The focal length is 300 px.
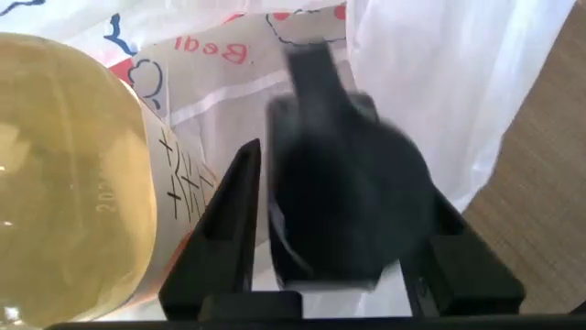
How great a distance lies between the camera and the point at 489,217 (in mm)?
181

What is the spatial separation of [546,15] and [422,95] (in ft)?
0.18

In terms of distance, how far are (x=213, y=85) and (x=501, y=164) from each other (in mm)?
190

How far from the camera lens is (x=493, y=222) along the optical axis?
0.591 feet

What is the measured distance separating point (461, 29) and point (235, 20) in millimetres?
129

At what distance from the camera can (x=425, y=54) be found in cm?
15.0

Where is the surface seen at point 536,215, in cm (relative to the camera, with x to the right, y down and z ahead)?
(15.0, 3.2, 18.1)

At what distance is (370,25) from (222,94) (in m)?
0.10

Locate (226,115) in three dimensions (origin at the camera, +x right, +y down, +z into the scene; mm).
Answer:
(-39, -30, 183)

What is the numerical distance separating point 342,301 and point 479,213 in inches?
4.16

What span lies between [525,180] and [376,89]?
0.374 feet

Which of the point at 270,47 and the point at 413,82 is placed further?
the point at 270,47

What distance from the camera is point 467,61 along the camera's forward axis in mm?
139

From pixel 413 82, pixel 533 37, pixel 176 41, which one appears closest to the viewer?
pixel 533 37

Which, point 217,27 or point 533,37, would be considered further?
point 217,27

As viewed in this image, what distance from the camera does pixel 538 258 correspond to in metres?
0.17

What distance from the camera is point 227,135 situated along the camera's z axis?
181 millimetres

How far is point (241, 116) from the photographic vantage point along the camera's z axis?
184 mm

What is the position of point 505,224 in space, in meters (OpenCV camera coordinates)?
(0.130, 0.037, 0.180)

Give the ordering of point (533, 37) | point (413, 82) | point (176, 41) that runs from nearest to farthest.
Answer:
1. point (533, 37)
2. point (413, 82)
3. point (176, 41)

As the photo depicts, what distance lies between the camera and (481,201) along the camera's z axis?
18.4cm

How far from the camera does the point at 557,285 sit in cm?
16.8

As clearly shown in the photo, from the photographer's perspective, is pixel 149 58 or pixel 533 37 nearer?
pixel 533 37
